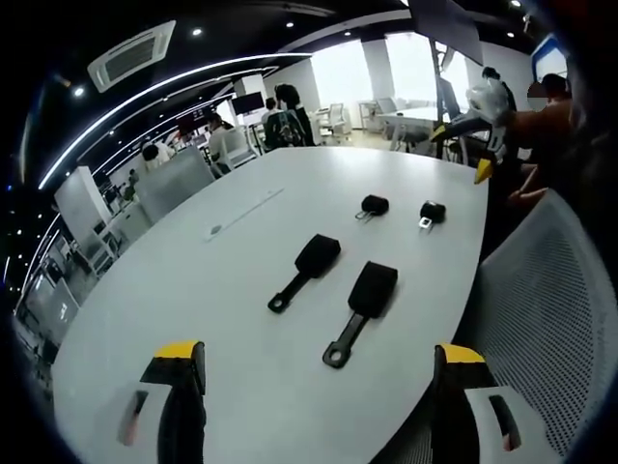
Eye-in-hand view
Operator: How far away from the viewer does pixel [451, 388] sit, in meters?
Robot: 0.055 m
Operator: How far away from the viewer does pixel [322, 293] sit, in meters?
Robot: 0.305 m
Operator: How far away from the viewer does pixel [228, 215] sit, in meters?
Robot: 0.557 m
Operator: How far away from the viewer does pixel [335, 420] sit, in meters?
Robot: 0.167 m
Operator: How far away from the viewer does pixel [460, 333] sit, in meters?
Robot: 0.222 m
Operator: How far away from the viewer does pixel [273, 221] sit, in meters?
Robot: 0.476 m
